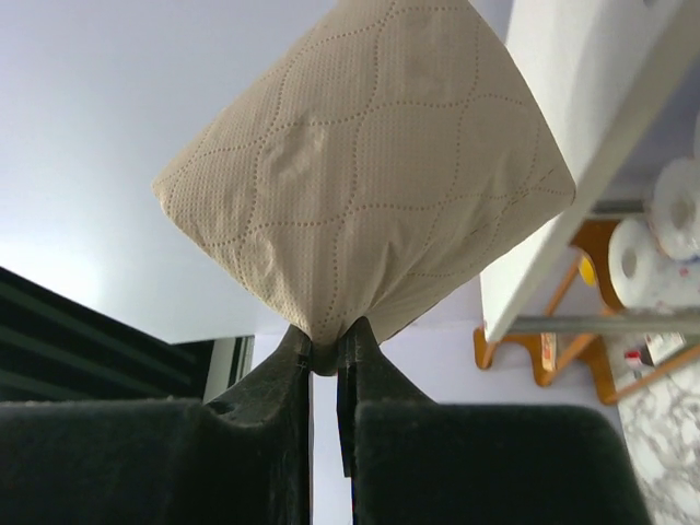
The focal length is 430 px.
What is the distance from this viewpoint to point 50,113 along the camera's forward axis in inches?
20.58

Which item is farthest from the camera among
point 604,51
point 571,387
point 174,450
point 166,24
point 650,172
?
point 571,387

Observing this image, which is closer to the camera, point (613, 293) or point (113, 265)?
point (613, 293)

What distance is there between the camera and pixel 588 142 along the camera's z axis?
19.6 centimetres

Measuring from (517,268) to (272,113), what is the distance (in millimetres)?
299

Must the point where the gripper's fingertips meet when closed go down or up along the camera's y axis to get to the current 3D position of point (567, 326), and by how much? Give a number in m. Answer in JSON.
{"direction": "down", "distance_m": 0.059}

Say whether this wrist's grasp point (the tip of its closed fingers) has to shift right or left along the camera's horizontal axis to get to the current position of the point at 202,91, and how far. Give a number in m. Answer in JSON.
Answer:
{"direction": "left", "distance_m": 0.166}

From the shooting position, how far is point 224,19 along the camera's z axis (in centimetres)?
42.2

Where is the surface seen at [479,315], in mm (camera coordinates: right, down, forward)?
(318, 127, 1075)

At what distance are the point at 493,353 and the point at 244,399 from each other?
41.78 inches

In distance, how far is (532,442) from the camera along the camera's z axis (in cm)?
3.2

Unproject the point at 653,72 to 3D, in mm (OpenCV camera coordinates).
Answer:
(105, -67, 148)

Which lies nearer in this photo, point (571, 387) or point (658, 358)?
point (658, 358)

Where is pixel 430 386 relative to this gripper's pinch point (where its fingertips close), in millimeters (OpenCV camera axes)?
(204, 289, 934)

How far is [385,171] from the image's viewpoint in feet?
0.384

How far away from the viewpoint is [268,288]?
119 mm

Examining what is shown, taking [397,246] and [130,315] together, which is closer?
[397,246]

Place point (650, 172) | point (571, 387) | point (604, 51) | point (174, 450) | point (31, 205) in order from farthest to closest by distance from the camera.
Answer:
point (571, 387), point (31, 205), point (650, 172), point (604, 51), point (174, 450)

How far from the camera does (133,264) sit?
0.869 meters

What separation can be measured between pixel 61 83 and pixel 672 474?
111.1 cm

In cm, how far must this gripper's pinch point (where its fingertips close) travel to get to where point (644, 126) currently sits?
14.6

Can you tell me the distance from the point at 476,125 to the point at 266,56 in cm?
39.6

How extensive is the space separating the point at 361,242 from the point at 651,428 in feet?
3.191

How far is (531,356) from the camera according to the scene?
1.063 m

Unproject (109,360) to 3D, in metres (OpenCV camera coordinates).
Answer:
(-1.383, 0.547, 2.438)

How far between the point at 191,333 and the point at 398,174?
125.1 cm

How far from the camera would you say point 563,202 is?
14.7 cm
